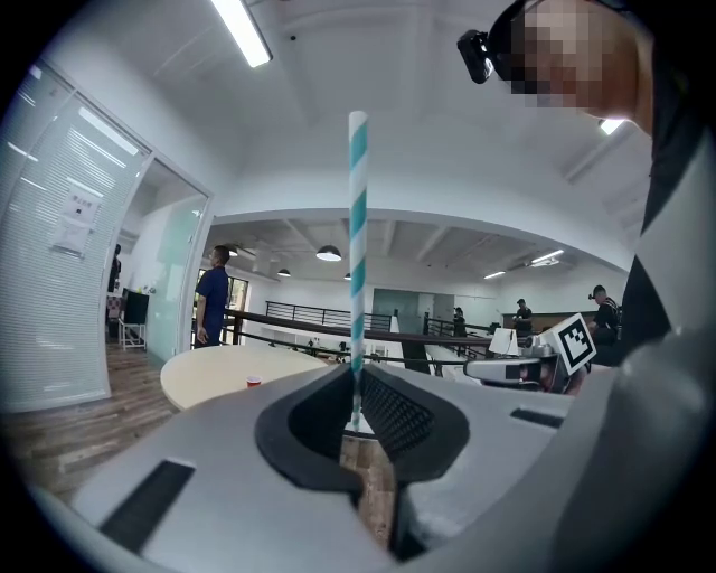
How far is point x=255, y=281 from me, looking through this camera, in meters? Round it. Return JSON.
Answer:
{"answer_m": 6.80}
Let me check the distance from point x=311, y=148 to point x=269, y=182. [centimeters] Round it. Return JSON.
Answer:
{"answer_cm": 70}
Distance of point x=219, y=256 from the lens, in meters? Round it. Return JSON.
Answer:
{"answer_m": 1.37}
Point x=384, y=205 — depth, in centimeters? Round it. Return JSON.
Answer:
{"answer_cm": 154}
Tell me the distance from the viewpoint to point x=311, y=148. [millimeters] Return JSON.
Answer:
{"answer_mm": 1767}
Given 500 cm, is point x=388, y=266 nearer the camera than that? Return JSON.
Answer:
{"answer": false}
